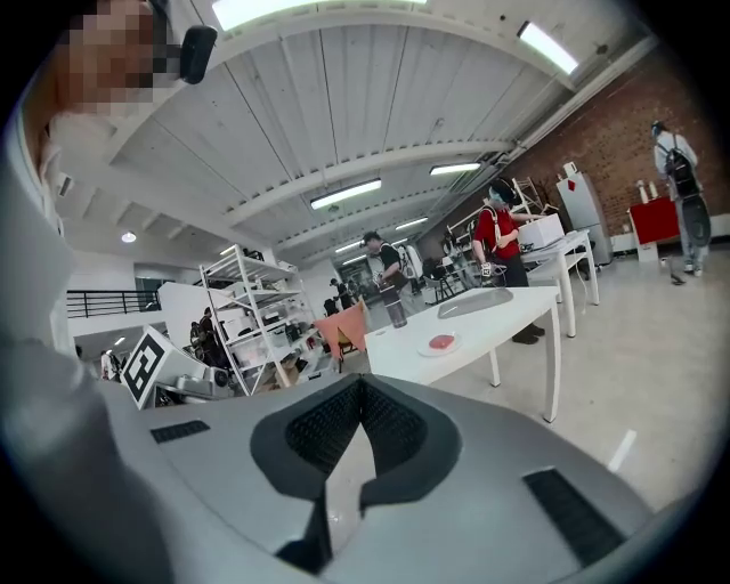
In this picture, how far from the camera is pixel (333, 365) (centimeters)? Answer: 220.1 cm
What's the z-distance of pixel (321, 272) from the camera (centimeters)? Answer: 534.2 cm
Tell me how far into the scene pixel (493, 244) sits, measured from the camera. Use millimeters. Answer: 1207 mm
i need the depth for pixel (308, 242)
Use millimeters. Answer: 4752 mm
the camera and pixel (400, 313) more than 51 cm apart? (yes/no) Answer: Yes
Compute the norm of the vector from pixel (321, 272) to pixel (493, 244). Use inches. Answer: 188.8 in
